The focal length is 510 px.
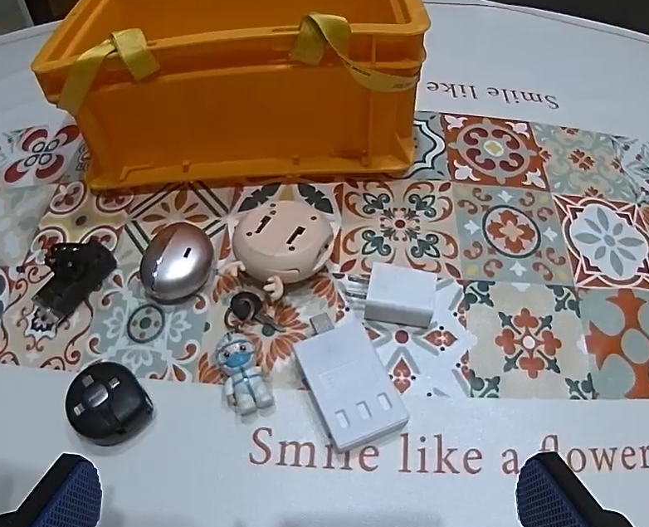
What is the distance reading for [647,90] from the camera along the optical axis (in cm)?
53.8

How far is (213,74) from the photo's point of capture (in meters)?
0.340

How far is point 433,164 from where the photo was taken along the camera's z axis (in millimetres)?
445

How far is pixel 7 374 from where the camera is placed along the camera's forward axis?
13.13 inches

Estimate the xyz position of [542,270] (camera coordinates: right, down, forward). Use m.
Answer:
(0.170, 0.003, 0.375)

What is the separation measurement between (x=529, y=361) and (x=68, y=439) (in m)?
0.323

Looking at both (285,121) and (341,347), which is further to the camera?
(285,121)

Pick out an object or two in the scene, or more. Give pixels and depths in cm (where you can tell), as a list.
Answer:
- black round cable case [106,406]
- silver ball [178,261]: 35.4 cm
- white charger [400,295]: 33.8 cm
- orange crate [251,124]: 39.3 cm
- white power strip [352,386]: 30.8 cm

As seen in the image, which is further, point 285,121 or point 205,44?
point 285,121

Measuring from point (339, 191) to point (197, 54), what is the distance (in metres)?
0.164

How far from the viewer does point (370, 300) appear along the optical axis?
337 mm

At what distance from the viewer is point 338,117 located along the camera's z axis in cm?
38.8

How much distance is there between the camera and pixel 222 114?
0.381 meters

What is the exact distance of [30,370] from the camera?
13.22 inches

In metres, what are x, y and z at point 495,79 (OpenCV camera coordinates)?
(0.192, -0.210, 0.529)

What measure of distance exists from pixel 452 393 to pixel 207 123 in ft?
0.891

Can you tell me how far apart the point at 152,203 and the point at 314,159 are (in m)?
0.145
